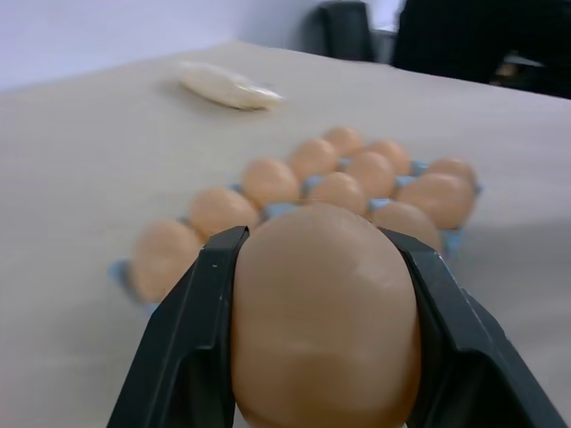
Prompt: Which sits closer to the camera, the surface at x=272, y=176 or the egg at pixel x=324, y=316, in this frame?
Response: the egg at pixel x=324, y=316

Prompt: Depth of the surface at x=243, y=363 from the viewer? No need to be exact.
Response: about 6 centimeters

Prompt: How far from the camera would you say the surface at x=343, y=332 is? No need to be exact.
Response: about 6 centimeters

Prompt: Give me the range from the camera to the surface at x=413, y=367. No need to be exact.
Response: about 6 centimeters

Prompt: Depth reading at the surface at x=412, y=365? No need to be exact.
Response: about 6 centimeters

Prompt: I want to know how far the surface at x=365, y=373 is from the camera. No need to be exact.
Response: about 6 centimeters

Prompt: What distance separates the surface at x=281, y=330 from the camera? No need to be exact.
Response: about 6 centimeters

